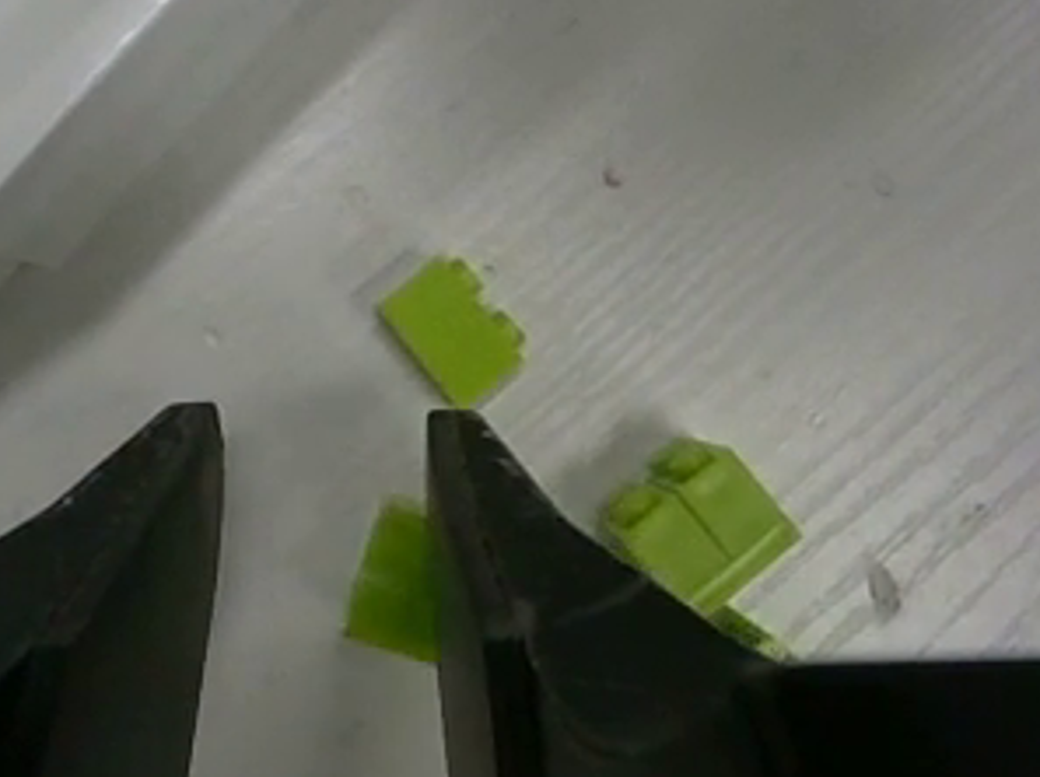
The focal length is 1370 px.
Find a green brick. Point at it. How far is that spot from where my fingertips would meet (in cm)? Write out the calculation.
Where the fingertips would meet: pixel (339, 438), depth ≈ 14.9 cm
Green brick: pixel (467, 348), depth ≈ 16.0 cm
Forward = object depth - fingertip depth = 16.0 - 14.9 = 1.1 cm
Right of the fingertips ≈ 1.4 cm
Down from the fingertips ≈ -0.9 cm
Straight-line distance = √(forward² + right² + down²) = √(1.1² + 1.4² + (-0.9)²) = 2.0 cm
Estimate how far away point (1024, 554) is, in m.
0.167
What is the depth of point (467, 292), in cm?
16.1
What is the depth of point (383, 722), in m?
0.165
